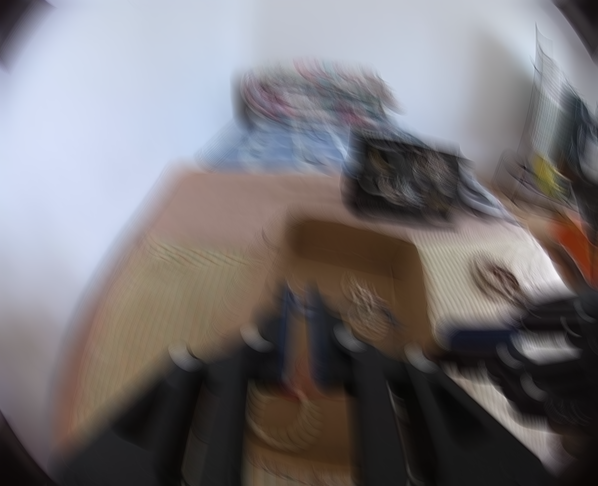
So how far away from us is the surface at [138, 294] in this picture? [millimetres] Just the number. 232
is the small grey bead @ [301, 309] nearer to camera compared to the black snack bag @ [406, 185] Yes
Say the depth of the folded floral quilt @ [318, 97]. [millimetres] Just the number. 951
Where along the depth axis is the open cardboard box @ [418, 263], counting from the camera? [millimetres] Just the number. 237
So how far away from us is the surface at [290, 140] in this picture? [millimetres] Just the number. 814
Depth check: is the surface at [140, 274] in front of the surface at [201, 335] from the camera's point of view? No
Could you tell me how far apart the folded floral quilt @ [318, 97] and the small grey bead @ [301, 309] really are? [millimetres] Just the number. 1024
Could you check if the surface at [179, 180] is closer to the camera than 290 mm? No
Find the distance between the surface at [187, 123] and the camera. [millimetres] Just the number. 509
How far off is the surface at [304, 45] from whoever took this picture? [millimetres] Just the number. 1099
